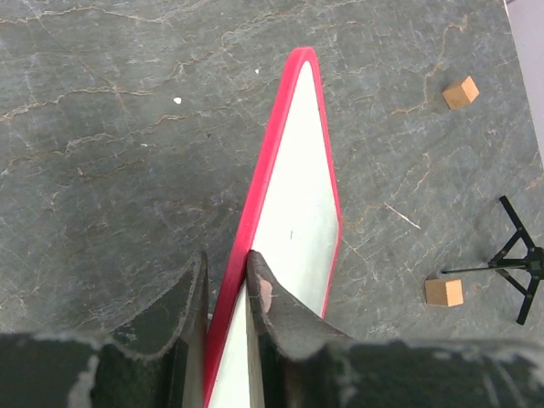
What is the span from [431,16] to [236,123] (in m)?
0.379

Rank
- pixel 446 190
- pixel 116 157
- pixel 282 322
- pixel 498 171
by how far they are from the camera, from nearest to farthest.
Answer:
pixel 282 322 < pixel 116 157 < pixel 446 190 < pixel 498 171

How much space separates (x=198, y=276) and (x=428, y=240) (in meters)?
0.470

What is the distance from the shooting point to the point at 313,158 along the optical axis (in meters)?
0.231

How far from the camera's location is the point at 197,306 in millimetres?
93

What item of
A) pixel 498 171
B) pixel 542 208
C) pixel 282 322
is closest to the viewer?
pixel 282 322

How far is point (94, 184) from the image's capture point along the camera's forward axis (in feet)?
1.015

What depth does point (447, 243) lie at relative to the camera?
0.548 meters

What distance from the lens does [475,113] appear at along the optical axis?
2.046 ft

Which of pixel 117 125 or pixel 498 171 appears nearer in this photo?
pixel 117 125

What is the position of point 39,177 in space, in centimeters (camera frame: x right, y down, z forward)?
(-17.9, -2.1, 28.8)

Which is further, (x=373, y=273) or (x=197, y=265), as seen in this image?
(x=373, y=273)

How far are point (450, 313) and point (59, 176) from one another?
49.1cm

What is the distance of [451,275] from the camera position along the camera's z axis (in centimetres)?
54.4

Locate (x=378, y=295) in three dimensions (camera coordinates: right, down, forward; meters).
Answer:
(0.121, 0.105, 0.467)

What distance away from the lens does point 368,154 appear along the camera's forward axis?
48.7 centimetres

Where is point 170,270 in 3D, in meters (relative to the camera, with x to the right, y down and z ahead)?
(-0.089, 0.058, 0.336)

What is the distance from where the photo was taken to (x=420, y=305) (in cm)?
50.4

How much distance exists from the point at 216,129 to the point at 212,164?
35 mm

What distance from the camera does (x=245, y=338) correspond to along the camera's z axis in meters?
0.151

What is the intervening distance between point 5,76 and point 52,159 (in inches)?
2.81

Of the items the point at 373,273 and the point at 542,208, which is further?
the point at 542,208

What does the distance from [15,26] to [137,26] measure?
0.099 m
